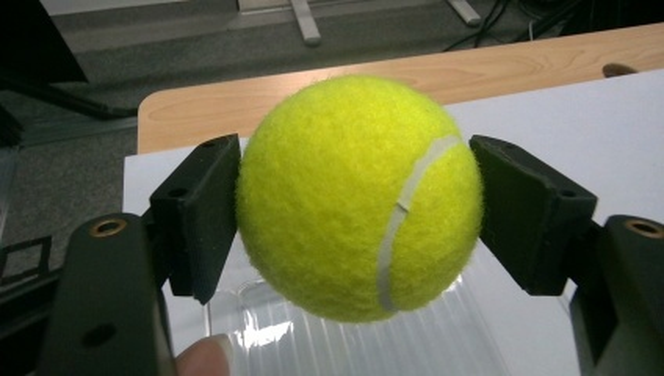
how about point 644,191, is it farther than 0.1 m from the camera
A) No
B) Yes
B
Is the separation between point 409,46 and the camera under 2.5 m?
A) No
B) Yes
B
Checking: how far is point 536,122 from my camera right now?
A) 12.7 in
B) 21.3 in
A
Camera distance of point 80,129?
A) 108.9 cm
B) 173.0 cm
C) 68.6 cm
A
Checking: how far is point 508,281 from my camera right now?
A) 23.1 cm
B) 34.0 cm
A
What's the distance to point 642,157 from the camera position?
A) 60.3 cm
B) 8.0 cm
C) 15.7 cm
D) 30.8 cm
D
